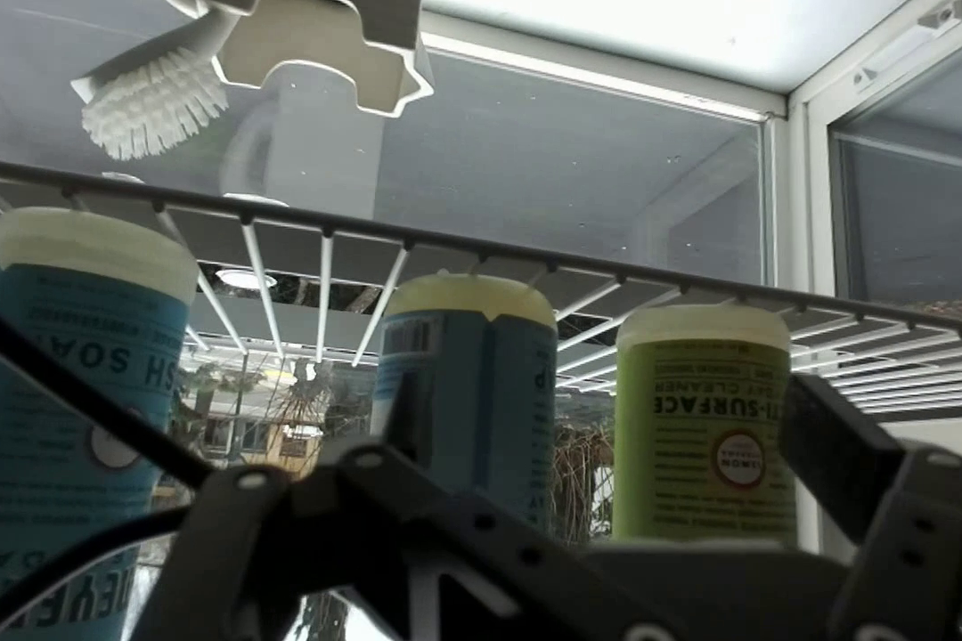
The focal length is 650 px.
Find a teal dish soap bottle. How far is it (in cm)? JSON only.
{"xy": [36, 463], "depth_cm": 19.0}
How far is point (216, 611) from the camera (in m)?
0.081
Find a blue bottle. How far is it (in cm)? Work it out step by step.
Position in the image: (476, 401)
Endpoints: (373, 391), (554, 404)
Apparent size = √((554 - 373)² + (404 - 391)²) = 181 px
Physical size ≈ 6.4 cm
Depth = focal length × physical size / apparent size = 650 × 6.4 / 181 = 23.0 cm
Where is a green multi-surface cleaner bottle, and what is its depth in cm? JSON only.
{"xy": [701, 428], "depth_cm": 23.2}
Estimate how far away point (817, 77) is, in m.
0.629
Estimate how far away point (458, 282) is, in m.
0.228
